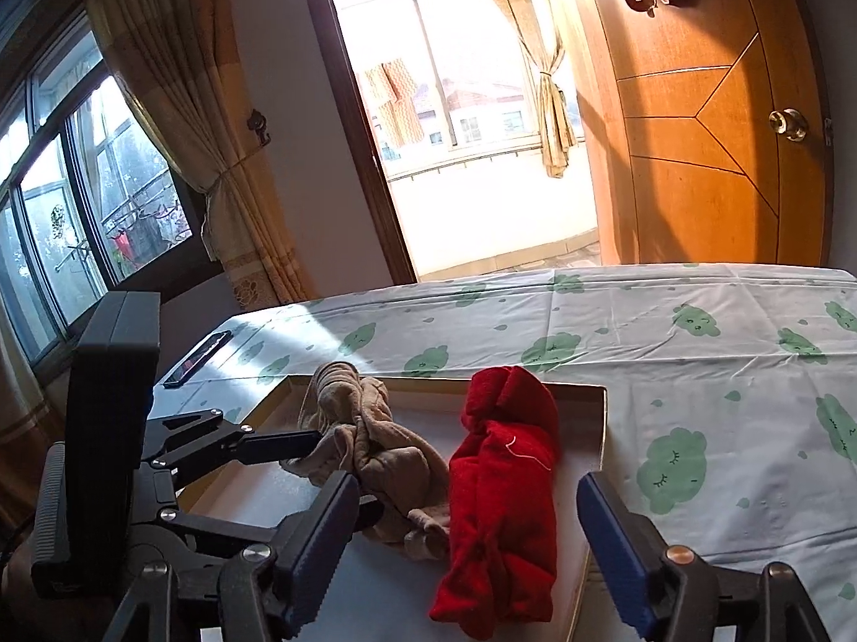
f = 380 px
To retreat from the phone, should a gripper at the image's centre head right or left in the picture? right
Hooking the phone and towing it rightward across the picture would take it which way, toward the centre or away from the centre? toward the centre
